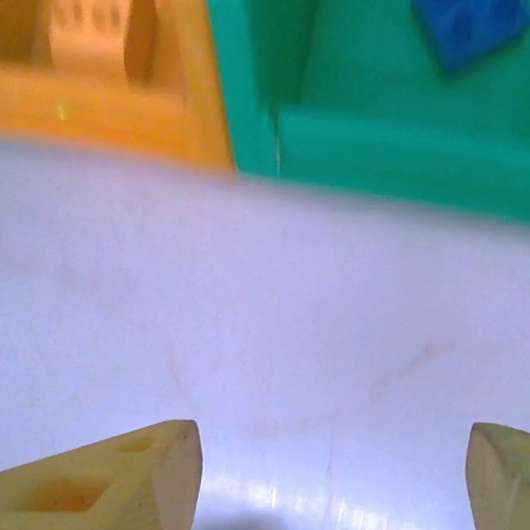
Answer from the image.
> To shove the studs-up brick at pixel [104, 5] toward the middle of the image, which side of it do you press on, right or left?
left
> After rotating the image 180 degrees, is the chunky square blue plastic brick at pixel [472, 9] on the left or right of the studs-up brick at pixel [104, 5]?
left
